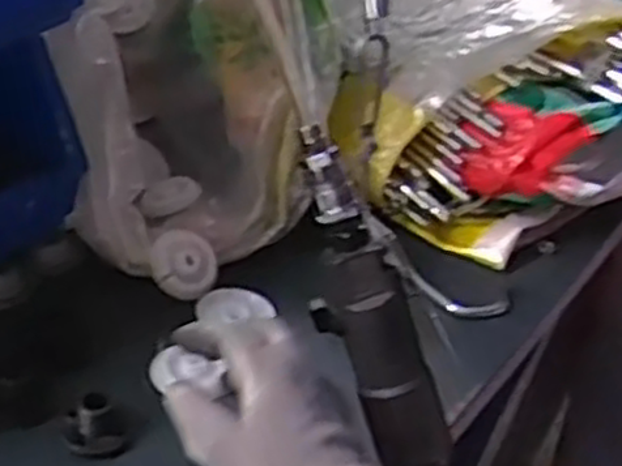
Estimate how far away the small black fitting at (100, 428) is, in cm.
52.7
